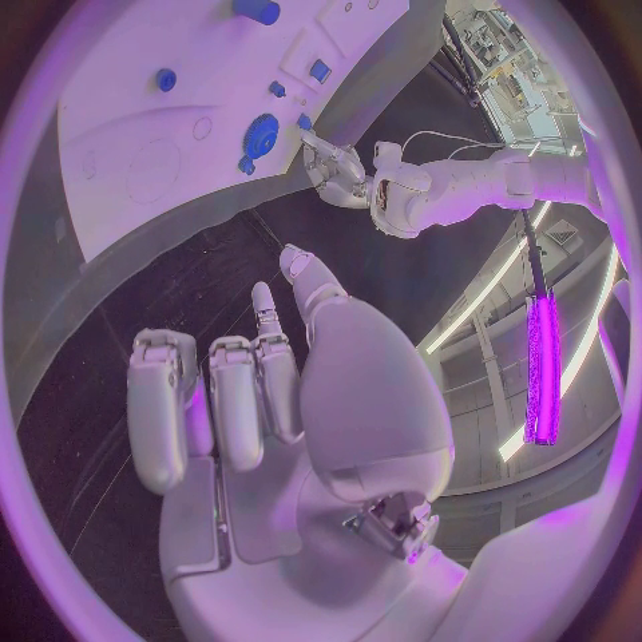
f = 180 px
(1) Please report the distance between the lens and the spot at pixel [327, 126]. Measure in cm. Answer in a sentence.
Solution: The estimated depth of the spot at pixel [327, 126] from the camera is 33.1 cm.
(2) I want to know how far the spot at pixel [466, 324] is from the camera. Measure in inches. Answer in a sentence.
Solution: Looking through the camera, the spot at pixel [466, 324] is about 87.4 in away.
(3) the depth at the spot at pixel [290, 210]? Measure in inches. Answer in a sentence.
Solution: Along the camera's viewing axis, the spot at pixel [290, 210] is 36.8 in out.
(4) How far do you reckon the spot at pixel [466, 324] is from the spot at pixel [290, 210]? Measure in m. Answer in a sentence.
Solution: The actual distance between the spot at pixel [466, 324] and the spot at pixel [290, 210] is close to 2.850 m.
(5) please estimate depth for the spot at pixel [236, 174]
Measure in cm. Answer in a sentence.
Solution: The camera sees the spot at pixel [236, 174] at a depth of 24.3 cm.
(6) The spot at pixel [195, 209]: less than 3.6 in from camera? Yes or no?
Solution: No.
